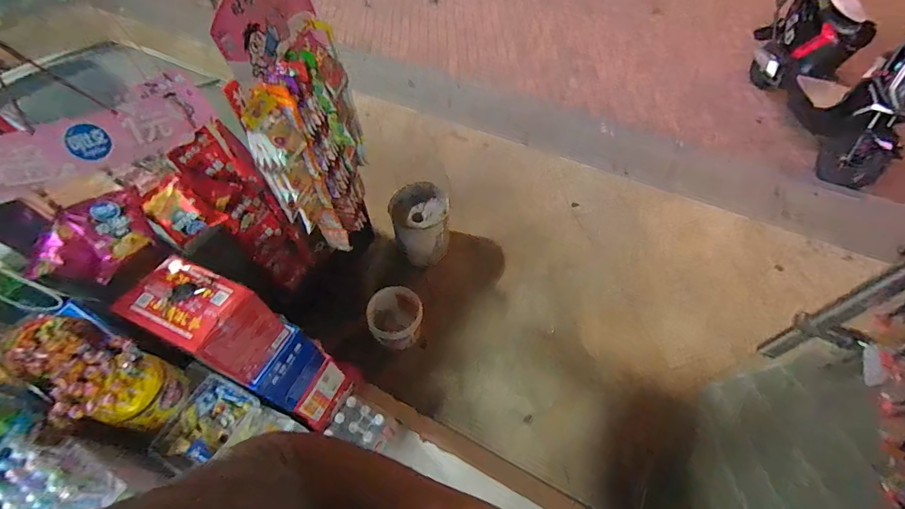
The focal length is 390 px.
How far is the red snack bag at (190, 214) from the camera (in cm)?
80.4
